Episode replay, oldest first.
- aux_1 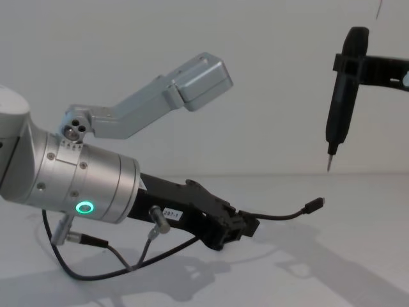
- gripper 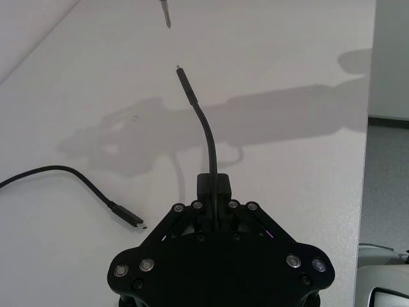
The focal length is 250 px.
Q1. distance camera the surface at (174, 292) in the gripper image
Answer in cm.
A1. 9.0

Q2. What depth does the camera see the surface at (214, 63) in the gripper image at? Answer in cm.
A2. 33.7

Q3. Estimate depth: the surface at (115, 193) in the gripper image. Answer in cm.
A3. 24.5

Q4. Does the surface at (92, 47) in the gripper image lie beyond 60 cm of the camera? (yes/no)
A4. No

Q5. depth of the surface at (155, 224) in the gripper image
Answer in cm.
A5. 22.0

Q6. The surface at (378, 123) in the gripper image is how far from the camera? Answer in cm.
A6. 116.8

